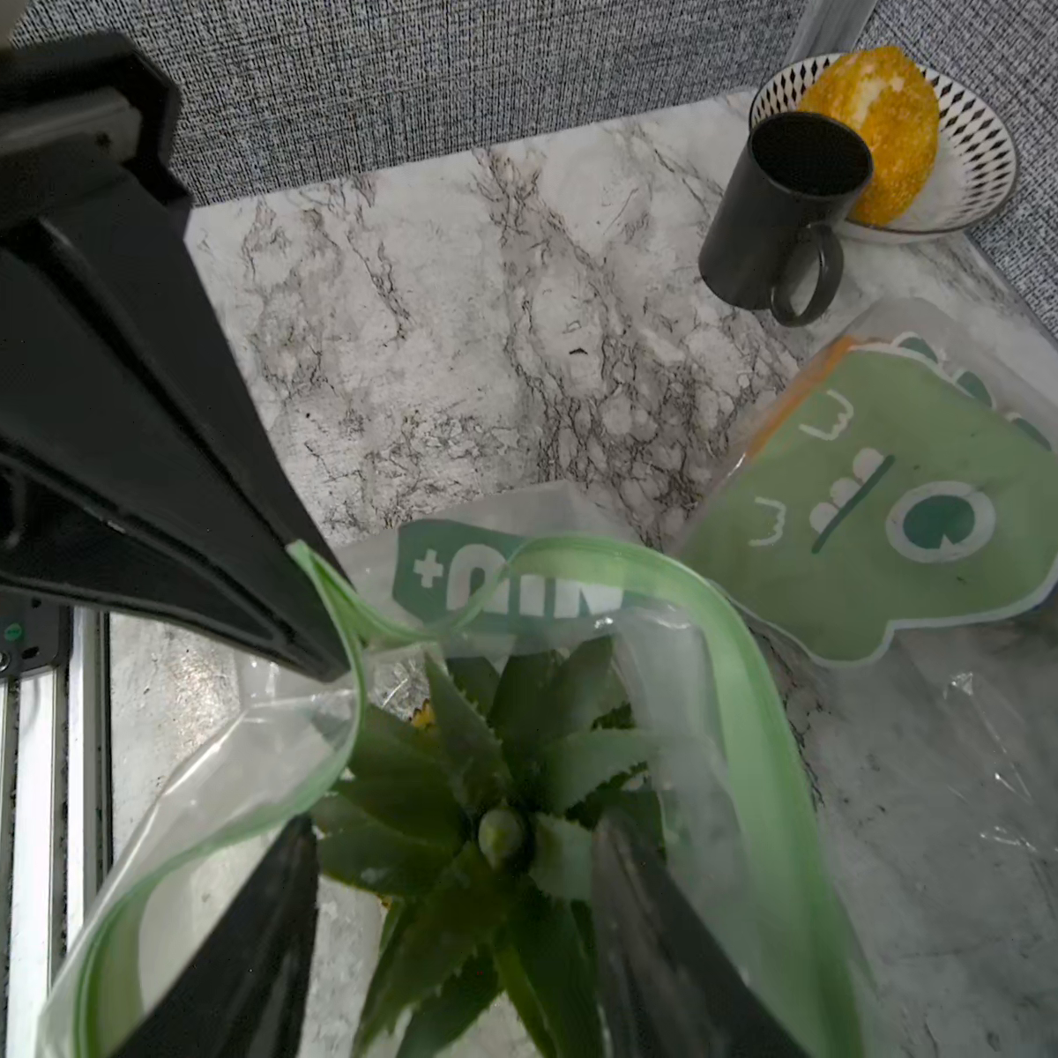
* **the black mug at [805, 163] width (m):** 0.08
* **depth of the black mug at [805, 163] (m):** 0.43
